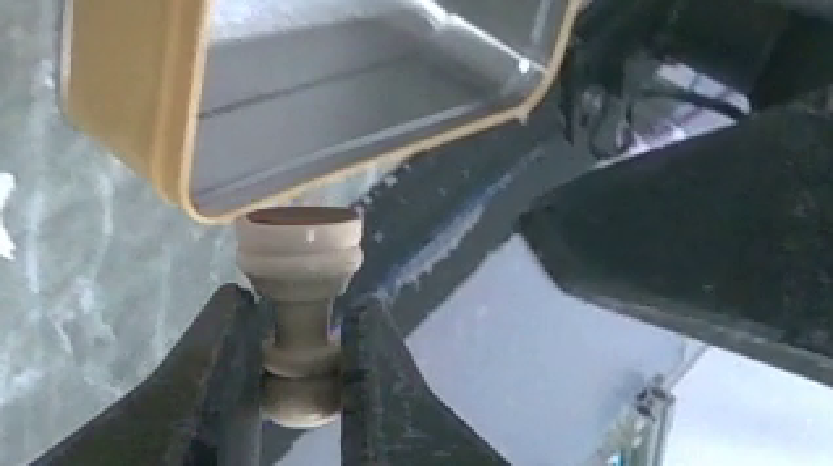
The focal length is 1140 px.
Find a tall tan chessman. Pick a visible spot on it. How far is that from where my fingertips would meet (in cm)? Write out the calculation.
Where the fingertips would meet: pixel (306, 297), depth ≈ 14.9 cm
Tall tan chessman: pixel (297, 247), depth ≈ 13.7 cm
Forward = object depth - fingertip depth = 13.7 - 14.9 = -1.2 cm
Right of the fingertips ≈ -0.1 cm
Down from the fingertips ≈ -0.7 cm
Total distance = √(forward² + right² + down²) = √((-1.2)² + (-0.1)² + (-0.7)²) = 1.4 cm
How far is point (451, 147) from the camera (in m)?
0.510
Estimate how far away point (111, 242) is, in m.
0.384
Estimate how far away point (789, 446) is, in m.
1.027
